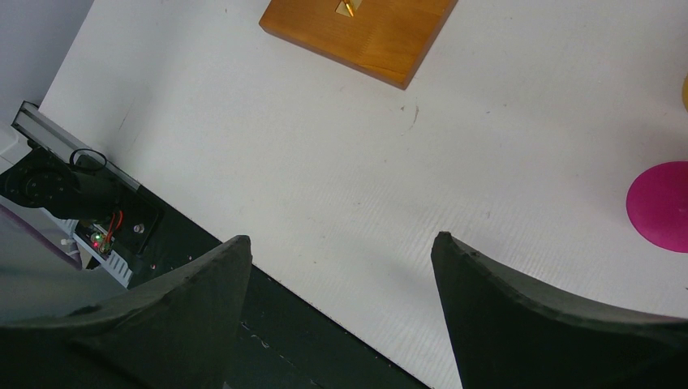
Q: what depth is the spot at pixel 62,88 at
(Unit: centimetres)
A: 59.3cm
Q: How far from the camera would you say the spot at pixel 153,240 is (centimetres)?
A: 46.7cm
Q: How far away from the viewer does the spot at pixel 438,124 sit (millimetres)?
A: 363mm
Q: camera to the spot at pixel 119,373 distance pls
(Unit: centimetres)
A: 6.2cm
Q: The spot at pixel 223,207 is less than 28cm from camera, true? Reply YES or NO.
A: NO
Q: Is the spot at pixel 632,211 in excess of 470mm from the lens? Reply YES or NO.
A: NO
